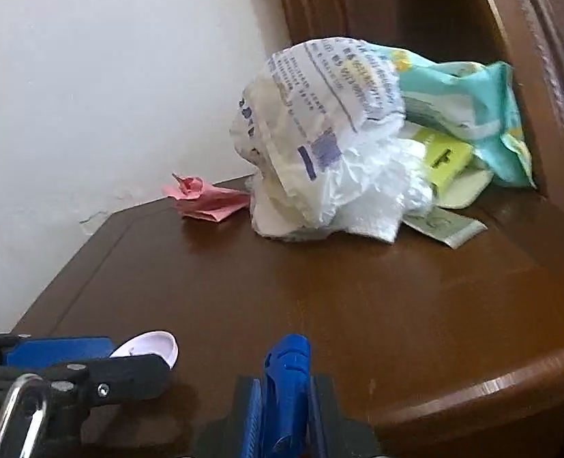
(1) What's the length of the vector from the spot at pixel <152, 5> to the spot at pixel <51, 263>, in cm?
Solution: About 39.7 centimeters
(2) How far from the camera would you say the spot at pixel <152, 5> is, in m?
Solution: About 0.442 meters
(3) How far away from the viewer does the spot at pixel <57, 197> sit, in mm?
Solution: About 535 millimeters
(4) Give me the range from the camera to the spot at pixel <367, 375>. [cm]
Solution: About 17.1 centimeters
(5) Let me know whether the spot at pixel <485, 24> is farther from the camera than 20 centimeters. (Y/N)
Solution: Y
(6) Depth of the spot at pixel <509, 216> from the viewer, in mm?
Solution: About 270 millimeters
